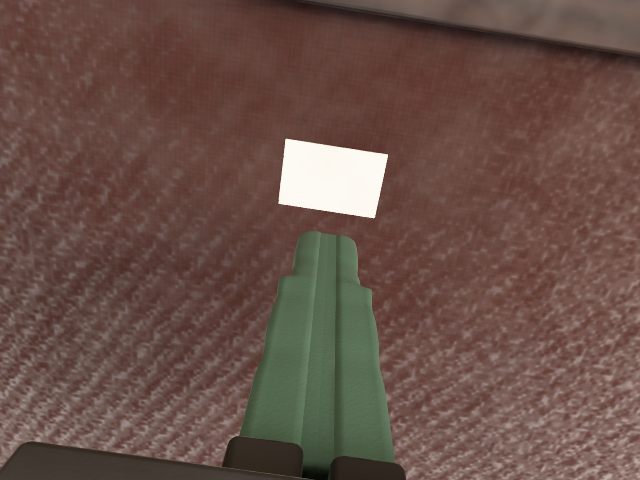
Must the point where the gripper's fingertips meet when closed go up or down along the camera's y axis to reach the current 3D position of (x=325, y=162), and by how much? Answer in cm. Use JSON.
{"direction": "up", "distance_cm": 5.0}

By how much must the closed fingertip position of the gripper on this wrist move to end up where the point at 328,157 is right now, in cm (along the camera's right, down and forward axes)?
(0.3, -5.3, 8.9)

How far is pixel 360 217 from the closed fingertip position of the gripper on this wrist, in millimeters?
108

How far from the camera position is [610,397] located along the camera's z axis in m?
0.32

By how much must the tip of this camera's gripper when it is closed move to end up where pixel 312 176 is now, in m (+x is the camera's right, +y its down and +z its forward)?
(-0.006, -0.043, 0.094)

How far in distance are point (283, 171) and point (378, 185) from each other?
5.7 centimetres

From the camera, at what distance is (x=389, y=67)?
0.777ft

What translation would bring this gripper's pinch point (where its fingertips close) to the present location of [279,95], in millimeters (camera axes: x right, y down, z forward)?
(-25, -85, 77)

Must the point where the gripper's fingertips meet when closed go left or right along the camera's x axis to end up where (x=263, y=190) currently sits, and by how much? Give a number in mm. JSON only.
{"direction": "left", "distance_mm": 36}

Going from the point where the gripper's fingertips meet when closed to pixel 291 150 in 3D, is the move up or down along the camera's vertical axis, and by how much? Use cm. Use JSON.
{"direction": "up", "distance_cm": 5.7}

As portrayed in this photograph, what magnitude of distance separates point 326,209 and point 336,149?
3.7 centimetres

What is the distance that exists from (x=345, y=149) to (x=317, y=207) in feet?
0.13

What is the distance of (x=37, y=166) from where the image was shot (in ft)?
0.88

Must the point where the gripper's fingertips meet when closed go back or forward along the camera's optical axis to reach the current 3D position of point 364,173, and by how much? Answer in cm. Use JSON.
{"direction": "forward", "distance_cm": 9.2}

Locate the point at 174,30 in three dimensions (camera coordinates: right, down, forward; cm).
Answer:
(-7.7, -11.1, 23.3)

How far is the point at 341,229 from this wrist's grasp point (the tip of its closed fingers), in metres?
0.11

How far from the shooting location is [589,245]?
274mm

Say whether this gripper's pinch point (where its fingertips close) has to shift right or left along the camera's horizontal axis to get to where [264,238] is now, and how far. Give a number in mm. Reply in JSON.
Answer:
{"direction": "left", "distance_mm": 37}

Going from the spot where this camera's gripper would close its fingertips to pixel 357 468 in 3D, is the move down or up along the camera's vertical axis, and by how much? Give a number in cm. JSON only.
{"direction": "down", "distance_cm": 3.2}

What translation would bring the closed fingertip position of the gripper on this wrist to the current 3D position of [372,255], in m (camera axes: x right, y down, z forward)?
(0.032, 0.005, 0.114)
